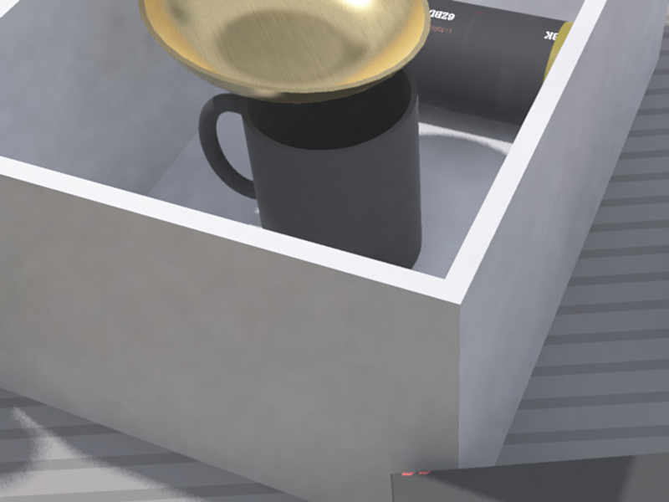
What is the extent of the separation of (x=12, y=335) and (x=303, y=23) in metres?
0.216

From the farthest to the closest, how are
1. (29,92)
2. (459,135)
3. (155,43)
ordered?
1. (459,135)
2. (155,43)
3. (29,92)

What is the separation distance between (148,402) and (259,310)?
0.120 meters

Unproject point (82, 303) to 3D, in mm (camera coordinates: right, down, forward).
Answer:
(-107, 22, 455)

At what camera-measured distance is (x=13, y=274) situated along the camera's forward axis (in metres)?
0.463

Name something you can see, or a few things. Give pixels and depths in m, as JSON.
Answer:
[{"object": "bowl", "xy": [289, 43], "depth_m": 0.545}, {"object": "mug", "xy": [331, 184], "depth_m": 0.512}]

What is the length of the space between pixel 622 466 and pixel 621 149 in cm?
28.0

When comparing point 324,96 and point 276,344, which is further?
point 324,96

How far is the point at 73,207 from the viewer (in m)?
0.406

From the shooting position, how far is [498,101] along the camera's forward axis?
0.626 metres

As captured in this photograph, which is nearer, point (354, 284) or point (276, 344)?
point (354, 284)

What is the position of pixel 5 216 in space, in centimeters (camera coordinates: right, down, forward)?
(-13.2, -1.4, 43.1)

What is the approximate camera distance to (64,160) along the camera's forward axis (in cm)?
55.8

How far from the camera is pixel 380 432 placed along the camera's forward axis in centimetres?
42.5

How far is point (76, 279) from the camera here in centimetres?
44.3

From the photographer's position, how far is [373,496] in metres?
0.465

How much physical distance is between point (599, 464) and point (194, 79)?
1.194 ft

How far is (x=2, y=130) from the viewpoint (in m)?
0.507
